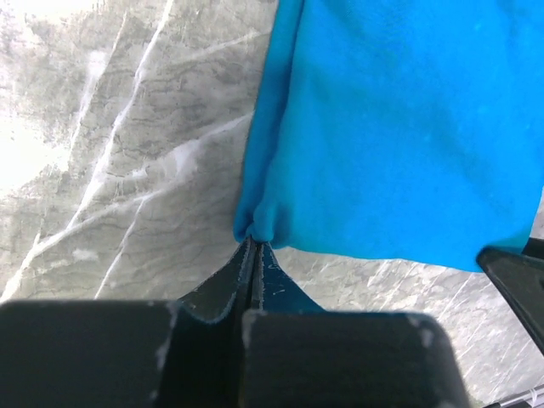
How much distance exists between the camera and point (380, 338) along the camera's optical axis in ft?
0.10

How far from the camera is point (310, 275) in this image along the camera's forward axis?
7.62 inches

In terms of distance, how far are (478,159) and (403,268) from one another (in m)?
0.09

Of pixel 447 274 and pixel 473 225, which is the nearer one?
pixel 473 225

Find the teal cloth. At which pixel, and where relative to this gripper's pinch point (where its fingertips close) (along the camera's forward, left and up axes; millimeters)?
[400,127], offset (15, -70, 56)

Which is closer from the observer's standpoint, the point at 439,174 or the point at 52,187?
the point at 52,187

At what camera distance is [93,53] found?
109 mm

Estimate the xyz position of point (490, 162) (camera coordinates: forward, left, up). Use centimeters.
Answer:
(19.3, -12.9, 2.5)

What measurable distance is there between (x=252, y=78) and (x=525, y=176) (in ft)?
0.61

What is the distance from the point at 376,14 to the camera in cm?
13.7

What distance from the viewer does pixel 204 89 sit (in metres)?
0.13

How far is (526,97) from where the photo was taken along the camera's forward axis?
7.35 inches

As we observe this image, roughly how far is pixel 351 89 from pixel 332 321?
5.31 inches

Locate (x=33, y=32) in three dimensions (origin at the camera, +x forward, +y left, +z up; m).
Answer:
(0.101, 0.073, 0.053)

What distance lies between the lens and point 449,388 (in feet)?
0.10

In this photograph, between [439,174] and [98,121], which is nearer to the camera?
[98,121]

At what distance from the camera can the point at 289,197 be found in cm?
15.1
